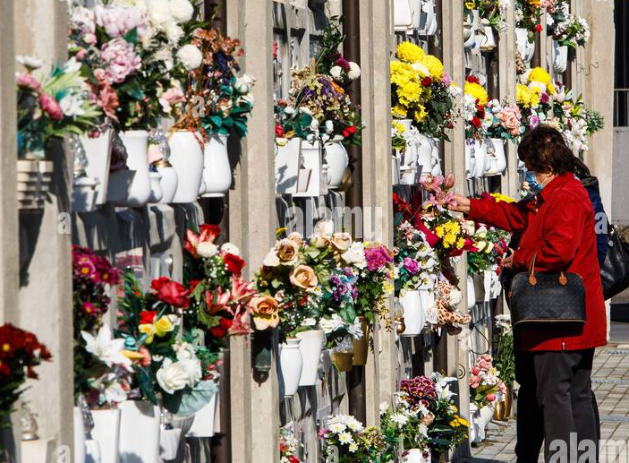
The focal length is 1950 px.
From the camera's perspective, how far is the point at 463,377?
13.5 m

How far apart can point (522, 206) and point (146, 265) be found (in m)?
5.04

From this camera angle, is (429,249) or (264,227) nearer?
(264,227)

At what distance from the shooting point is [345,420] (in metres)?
9.54

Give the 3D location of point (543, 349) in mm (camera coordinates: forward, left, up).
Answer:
(10931, -1289, -665)

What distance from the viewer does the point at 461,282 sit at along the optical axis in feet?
43.5

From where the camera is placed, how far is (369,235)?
413 inches

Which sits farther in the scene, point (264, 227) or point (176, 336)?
point (264, 227)

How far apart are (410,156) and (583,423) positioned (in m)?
1.82

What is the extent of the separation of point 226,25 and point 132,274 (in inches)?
56.5

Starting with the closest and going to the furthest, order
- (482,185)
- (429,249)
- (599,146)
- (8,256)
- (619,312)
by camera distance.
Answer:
(8,256)
(429,249)
(482,185)
(599,146)
(619,312)

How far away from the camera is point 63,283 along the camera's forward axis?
528 centimetres

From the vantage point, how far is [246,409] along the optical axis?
7.52 meters

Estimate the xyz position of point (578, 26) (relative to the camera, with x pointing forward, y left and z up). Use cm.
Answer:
(1937, -263, 204)

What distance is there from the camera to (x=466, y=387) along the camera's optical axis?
13.6 meters

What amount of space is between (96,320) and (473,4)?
8.86 m

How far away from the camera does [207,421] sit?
265 inches

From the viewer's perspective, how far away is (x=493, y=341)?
52.9ft

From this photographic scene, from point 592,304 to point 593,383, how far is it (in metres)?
6.56

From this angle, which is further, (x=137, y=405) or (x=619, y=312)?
(x=619, y=312)

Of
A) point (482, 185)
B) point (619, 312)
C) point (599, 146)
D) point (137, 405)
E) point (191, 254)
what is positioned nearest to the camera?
point (137, 405)

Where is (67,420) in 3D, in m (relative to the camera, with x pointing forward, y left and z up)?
(5.24, 0.67, -0.51)

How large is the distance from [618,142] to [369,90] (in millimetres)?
18919
